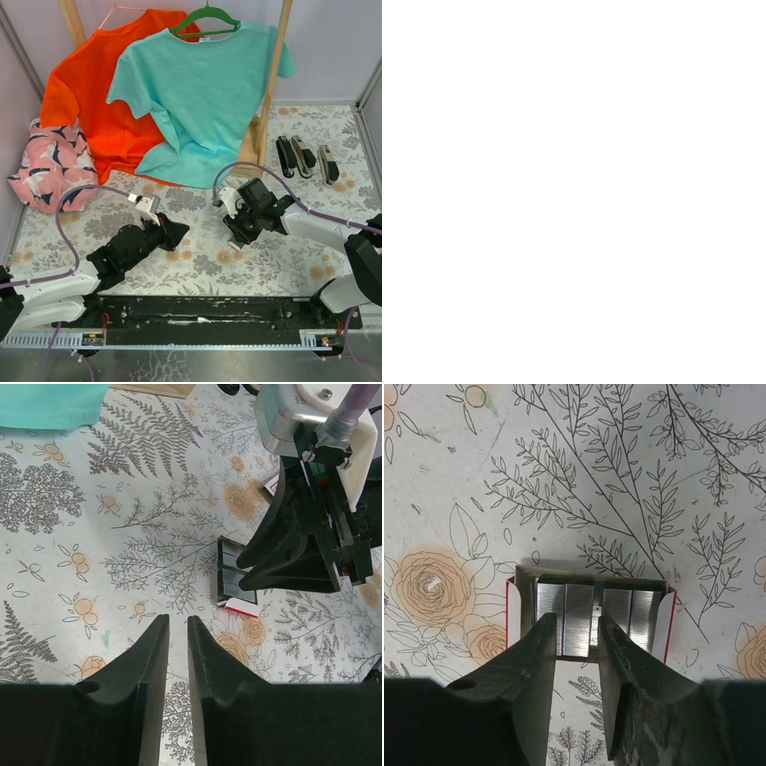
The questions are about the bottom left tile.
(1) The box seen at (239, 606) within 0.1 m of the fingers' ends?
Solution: No
